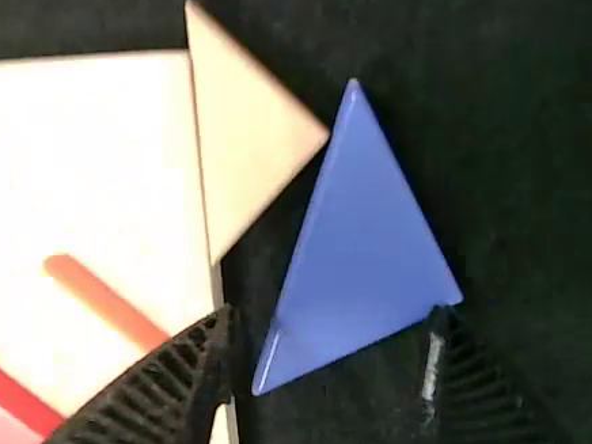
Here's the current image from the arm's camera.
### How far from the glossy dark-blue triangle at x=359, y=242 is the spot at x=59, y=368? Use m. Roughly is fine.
0.08 metres

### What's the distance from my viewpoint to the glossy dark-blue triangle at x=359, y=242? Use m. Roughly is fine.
0.12 metres

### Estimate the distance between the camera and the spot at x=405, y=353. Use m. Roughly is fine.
0.13 metres

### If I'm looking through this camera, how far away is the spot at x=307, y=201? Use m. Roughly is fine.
0.13 metres

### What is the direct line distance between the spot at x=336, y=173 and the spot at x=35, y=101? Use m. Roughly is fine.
0.06 metres

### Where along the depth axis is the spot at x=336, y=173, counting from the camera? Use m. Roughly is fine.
0.12 metres

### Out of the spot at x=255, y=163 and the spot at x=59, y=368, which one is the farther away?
The spot at x=59, y=368

